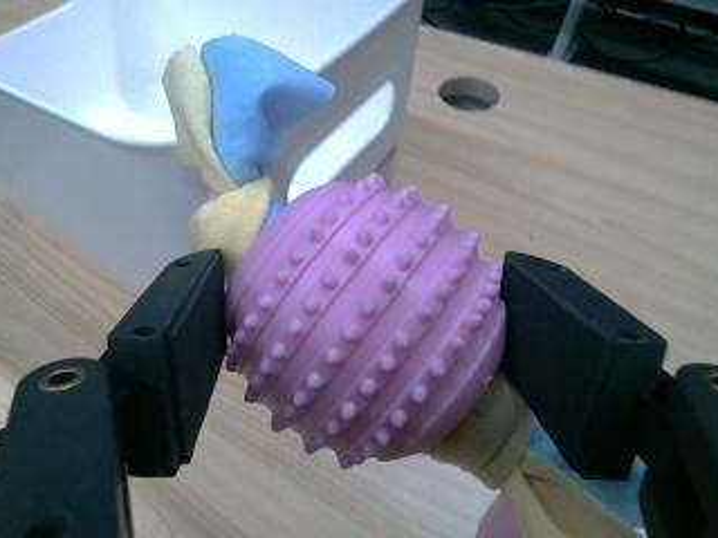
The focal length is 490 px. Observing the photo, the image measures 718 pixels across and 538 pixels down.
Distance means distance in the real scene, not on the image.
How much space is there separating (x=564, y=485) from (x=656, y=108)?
1.369 ft

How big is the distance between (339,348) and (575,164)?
34.5cm

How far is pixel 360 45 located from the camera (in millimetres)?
184

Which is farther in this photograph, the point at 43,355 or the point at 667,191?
the point at 667,191

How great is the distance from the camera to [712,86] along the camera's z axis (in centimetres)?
159.8

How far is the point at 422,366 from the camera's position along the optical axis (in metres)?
0.07

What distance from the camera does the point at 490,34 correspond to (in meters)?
1.73

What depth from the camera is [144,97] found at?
38.3 centimetres

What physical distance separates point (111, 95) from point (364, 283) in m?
0.39

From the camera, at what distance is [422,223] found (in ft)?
0.26

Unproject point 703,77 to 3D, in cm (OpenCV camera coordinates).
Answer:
(109.3, -61.2, 163.1)

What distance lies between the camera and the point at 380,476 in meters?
0.23

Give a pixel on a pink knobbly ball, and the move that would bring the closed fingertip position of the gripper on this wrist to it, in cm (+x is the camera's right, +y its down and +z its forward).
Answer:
[364, 323], offset (0.1, 0.2, -4.1)

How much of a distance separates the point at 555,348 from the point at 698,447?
0.072ft

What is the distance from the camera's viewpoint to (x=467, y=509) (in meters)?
0.22

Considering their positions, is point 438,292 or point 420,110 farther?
point 420,110

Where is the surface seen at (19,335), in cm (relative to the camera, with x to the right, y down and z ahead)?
(-19.4, 3.8, 26.3)

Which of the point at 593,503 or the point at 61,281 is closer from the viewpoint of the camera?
the point at 593,503
